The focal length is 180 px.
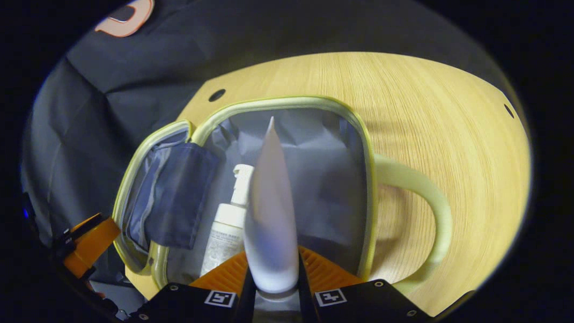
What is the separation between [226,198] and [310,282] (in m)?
0.16

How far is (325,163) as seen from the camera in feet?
0.63

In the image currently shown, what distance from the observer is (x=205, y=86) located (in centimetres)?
45.8

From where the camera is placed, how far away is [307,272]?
8.7cm

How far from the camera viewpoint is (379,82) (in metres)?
0.24

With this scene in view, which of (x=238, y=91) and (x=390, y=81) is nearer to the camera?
(x=390, y=81)

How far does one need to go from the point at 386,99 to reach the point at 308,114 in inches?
5.79

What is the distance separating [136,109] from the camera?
44.4 cm

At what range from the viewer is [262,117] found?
0.669 ft

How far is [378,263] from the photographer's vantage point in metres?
0.13

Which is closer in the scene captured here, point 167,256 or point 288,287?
point 288,287

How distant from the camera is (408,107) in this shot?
0.20 m

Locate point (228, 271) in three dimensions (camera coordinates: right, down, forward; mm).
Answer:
(-37, 81, 86)

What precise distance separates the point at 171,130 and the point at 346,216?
320 millimetres

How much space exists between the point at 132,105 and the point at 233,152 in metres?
0.61

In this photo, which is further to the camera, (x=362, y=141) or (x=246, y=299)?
(x=362, y=141)

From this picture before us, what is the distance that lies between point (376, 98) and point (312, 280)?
0.882 ft

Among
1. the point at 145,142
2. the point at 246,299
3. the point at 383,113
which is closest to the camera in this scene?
the point at 246,299

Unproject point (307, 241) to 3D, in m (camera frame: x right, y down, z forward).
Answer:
(0.022, 0.093, 0.159)

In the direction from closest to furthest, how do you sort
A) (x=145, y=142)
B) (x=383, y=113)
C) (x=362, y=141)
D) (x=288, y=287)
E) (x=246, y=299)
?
1. (x=246, y=299)
2. (x=288, y=287)
3. (x=362, y=141)
4. (x=383, y=113)
5. (x=145, y=142)

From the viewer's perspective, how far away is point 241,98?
33.9 centimetres

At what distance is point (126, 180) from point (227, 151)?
0.22 meters

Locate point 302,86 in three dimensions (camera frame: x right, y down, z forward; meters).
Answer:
(0.032, -0.157, 0.292)
